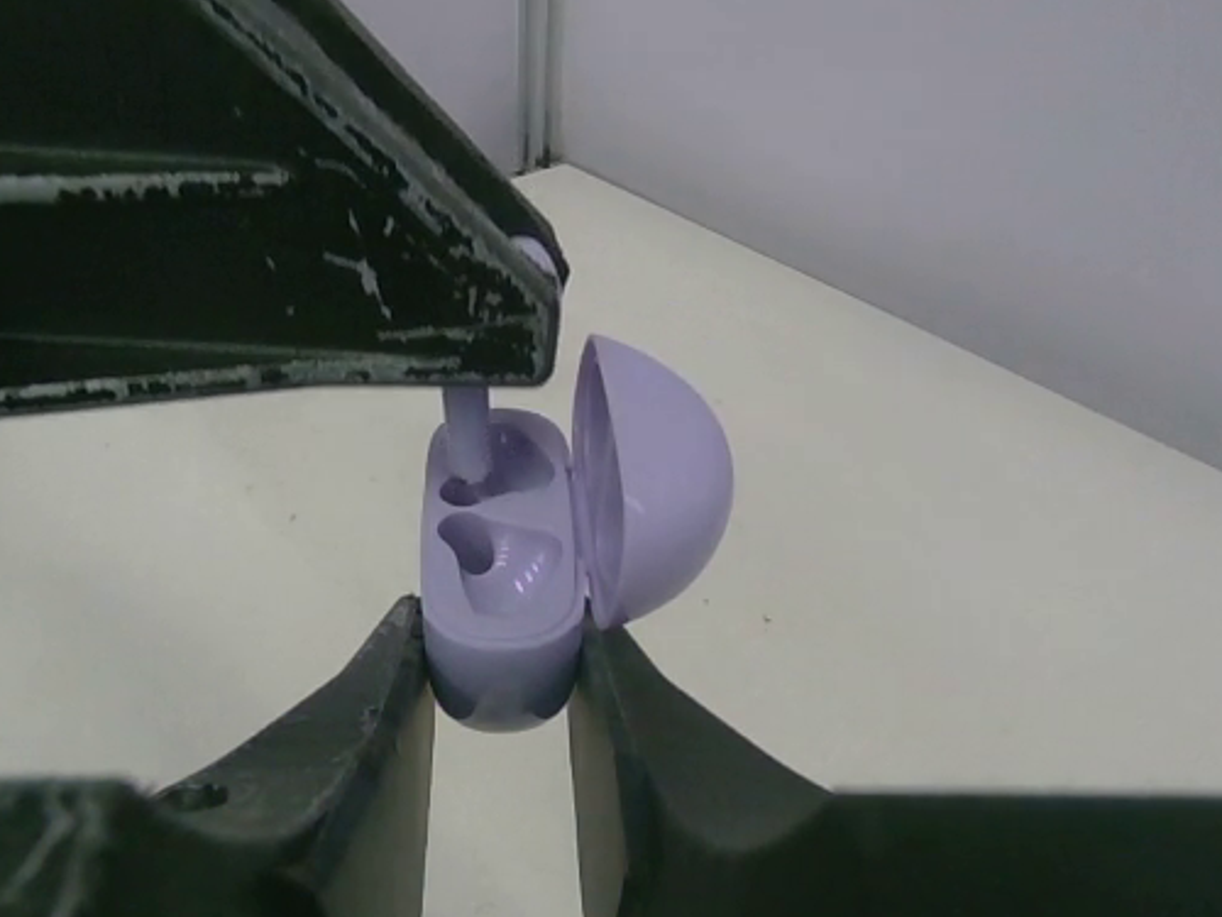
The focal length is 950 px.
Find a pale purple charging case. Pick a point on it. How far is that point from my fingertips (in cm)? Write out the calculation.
Where the fingertips would meet: pixel (505, 620), depth ~ 14.9 cm
Pale purple charging case: pixel (617, 524), depth ~ 10.8 cm
Ahead = object depth - fingertip depth = 10.8 - 14.9 = -4.1 cm
Right of the fingertips ~ 1.3 cm
Down from the fingertips ~ -1.6 cm
Straight-line distance = sqrt(ahead**2 + right**2 + down**2) = sqrt((-4.1)**2 + 1.3**2 + (-1.6)**2) = 4.6 cm
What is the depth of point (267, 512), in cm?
48.4
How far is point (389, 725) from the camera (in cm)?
9.5
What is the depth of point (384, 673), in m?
0.110
